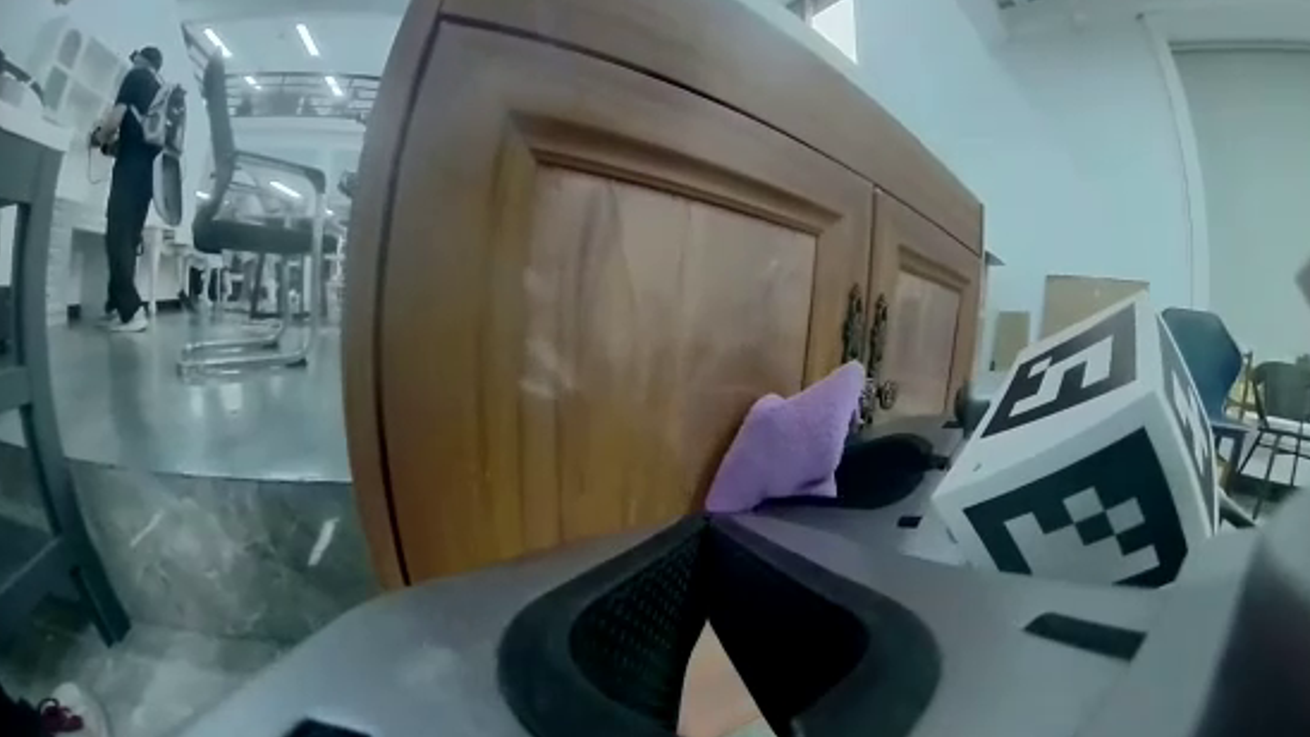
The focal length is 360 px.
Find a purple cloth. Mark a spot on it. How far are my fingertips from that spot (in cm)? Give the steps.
Where the fingertips would meet: pixel (722, 504), depth ≈ 11.0 cm
Purple cloth: pixel (790, 441), depth ≈ 17.0 cm
Forward = object depth - fingertip depth = 17.0 - 11.0 = 6.0 cm
Right of the fingertips ≈ 3.7 cm
Down from the fingertips ≈ -0.3 cm
Straight-line distance = √(forward² + right² + down²) = √(6.0² + 3.7² + (-0.3)²) = 7.1 cm
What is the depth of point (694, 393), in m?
0.187
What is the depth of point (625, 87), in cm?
13.9
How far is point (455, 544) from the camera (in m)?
0.122
